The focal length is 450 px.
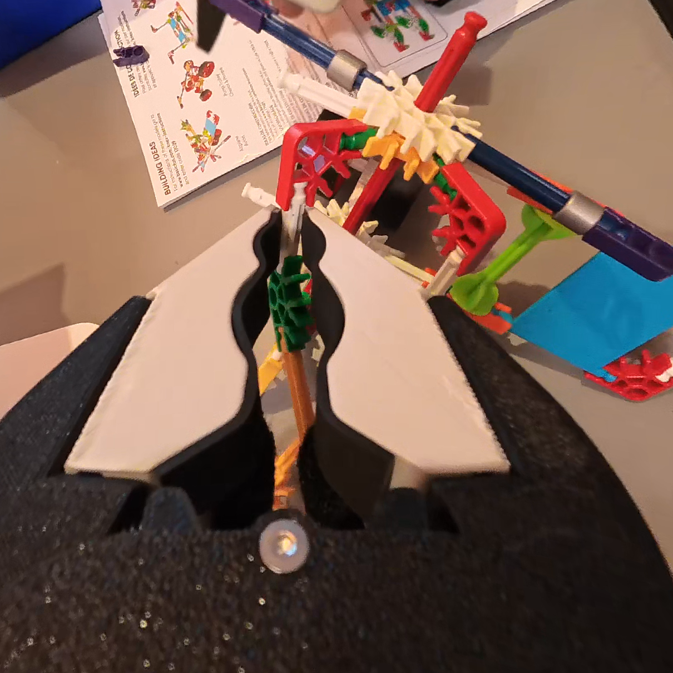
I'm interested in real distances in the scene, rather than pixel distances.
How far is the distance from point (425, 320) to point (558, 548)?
0.137 feet

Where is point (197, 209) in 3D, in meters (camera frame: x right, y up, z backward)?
(-0.083, 0.076, -0.247)

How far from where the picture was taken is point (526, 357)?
8.22 inches

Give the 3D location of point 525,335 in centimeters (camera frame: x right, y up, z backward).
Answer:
(6.8, 0.3, -17.6)

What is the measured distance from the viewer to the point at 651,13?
0.713ft

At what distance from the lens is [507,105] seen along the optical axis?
224 millimetres

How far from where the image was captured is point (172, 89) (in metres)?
0.25

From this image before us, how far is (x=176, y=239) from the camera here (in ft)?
0.81

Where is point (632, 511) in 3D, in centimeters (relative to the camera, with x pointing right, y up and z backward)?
(3.8, -2.1, -6.7)

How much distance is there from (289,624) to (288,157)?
102mm

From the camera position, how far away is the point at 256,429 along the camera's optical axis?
8.2cm

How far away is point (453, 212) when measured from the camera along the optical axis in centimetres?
12.5

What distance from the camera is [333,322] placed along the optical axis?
101mm

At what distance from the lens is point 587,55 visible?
0.723 feet
